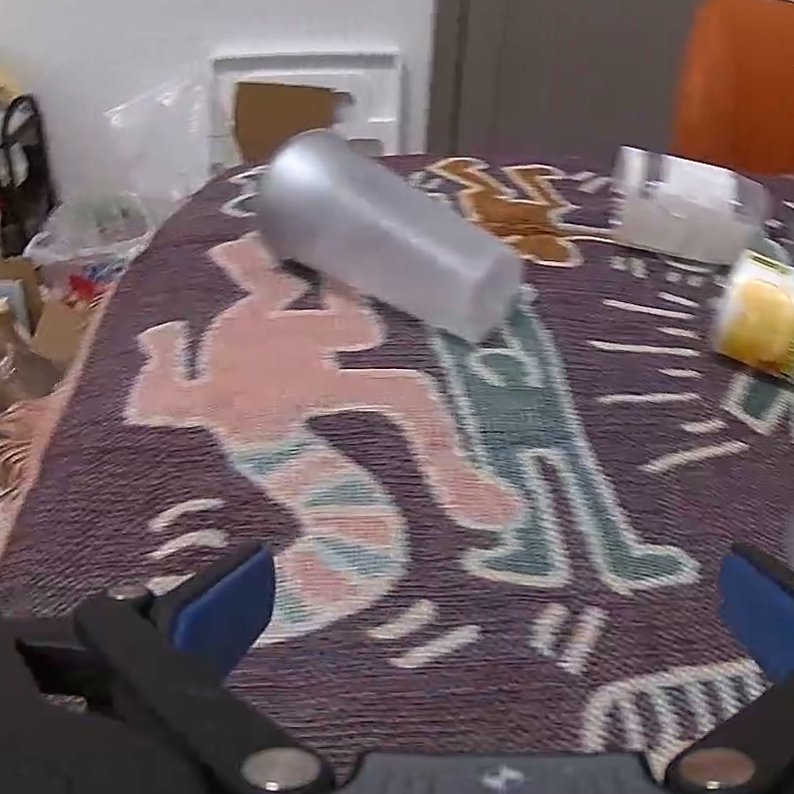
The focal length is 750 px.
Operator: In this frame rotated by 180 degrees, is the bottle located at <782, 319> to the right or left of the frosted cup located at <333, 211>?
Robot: left
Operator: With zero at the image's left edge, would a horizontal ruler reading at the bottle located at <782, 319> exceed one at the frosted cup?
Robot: yes
